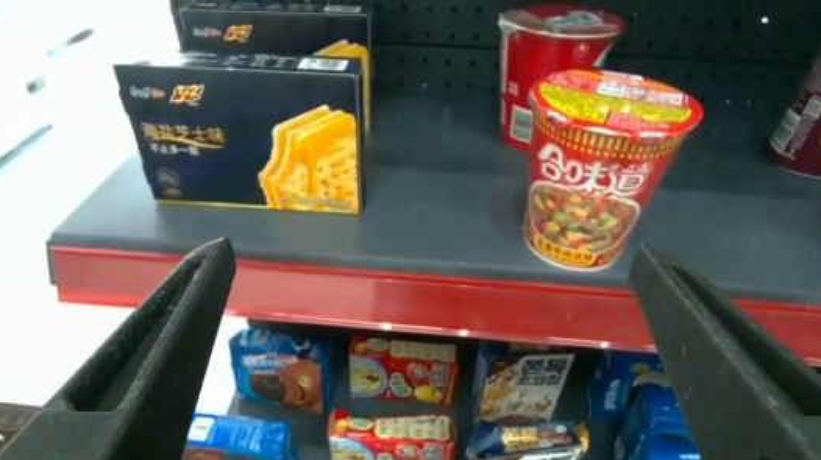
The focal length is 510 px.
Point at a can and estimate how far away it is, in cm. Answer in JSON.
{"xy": [615, 119], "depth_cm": 26.8}
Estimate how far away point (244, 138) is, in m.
0.344
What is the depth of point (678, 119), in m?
0.269
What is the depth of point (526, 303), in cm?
32.4
